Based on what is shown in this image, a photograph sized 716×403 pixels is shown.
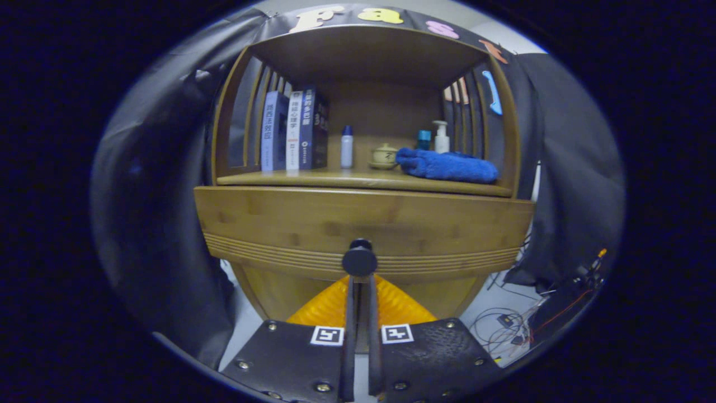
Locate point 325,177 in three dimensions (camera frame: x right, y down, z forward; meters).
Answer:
(-0.050, -0.050, 0.245)

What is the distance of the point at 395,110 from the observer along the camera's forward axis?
1.712 feet

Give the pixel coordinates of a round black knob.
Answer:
[359,260]

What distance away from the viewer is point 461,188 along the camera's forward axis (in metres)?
0.25

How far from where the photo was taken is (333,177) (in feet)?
0.80

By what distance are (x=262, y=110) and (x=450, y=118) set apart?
21.88 inches

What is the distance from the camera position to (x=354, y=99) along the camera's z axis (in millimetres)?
509

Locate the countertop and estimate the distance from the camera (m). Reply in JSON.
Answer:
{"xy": [335, 177], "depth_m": 0.244}

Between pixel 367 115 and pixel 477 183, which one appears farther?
pixel 367 115

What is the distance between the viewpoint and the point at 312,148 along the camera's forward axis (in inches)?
16.60

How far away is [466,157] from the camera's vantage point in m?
0.35

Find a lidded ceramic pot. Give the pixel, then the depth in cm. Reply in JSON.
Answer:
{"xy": [384, 155], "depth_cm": 45.7}

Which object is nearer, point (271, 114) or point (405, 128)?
point (271, 114)

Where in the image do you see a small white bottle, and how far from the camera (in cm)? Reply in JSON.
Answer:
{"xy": [346, 146], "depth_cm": 46.5}

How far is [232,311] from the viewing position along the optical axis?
55.0 cm

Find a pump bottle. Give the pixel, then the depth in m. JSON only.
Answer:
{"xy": [442, 137], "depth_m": 0.466}

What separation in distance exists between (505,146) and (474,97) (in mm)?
216

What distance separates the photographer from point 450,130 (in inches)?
18.85

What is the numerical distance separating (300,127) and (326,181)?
26.2cm

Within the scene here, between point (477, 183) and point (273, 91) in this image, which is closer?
point (477, 183)

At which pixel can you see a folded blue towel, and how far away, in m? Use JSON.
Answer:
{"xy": [448, 165], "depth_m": 0.272}

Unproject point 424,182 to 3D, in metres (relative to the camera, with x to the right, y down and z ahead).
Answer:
(0.089, -0.045, 0.250)

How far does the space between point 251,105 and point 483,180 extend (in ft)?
1.69
